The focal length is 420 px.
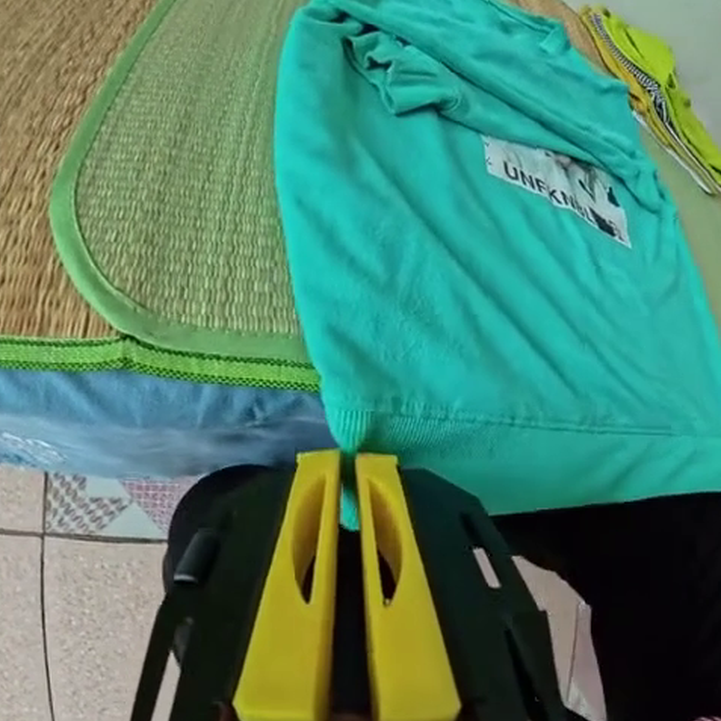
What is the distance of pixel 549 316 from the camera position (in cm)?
30.6

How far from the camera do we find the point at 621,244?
1.380 feet

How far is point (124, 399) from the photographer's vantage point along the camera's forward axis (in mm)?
200

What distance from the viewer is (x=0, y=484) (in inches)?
21.28

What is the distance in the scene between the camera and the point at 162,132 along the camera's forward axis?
236 millimetres

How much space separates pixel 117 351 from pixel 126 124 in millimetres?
158

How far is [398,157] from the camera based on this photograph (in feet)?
0.978

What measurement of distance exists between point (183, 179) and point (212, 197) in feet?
0.070

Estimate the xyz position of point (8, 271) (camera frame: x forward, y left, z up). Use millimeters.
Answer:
(175, 177, 58)

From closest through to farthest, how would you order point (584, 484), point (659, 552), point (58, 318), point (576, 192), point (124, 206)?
point (58, 318)
point (124, 206)
point (584, 484)
point (659, 552)
point (576, 192)

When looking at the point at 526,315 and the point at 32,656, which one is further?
the point at 32,656

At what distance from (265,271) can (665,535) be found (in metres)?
0.457

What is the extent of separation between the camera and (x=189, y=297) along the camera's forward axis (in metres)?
0.208

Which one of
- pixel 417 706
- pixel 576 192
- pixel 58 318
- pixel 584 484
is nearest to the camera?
pixel 417 706

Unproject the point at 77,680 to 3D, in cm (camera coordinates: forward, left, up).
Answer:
(47.7, 49.4, -51.0)

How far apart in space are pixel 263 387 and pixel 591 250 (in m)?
0.344

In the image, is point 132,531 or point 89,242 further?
point 132,531

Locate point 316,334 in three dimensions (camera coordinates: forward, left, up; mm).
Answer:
(204, 21, 13)

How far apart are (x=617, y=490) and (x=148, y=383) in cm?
35.0

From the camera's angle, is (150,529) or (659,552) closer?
(659,552)

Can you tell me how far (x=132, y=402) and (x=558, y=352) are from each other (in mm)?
279

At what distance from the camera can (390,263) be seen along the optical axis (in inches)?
9.55

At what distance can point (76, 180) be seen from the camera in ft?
0.667
